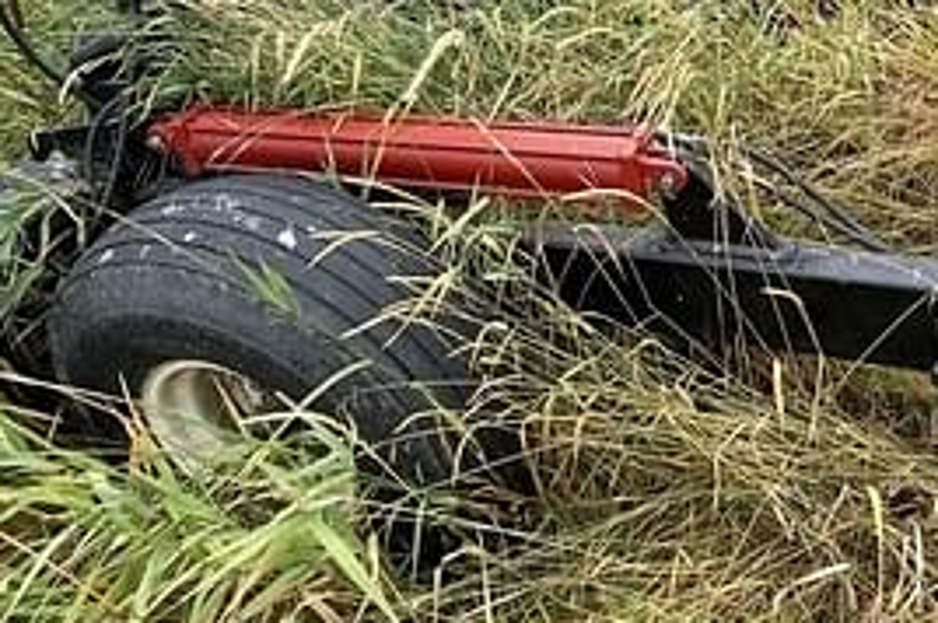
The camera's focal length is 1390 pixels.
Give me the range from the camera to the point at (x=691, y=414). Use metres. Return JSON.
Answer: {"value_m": 1.81}
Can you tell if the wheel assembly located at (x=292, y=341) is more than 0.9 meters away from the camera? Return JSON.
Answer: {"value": true}
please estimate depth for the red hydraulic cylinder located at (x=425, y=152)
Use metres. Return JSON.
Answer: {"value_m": 1.86}
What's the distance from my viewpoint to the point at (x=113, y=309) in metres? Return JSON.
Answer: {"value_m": 1.80}
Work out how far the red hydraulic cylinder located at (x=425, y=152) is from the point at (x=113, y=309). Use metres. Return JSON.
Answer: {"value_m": 0.45}
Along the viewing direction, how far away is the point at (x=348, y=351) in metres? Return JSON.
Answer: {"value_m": 1.74}
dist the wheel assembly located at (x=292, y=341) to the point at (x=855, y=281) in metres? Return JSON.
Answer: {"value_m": 0.71}
